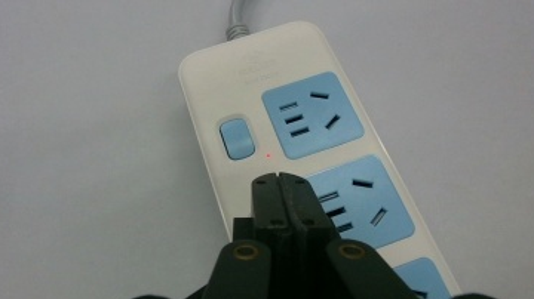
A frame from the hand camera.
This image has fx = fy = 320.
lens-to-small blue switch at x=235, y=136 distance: 0.134m
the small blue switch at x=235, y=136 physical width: 0.011m
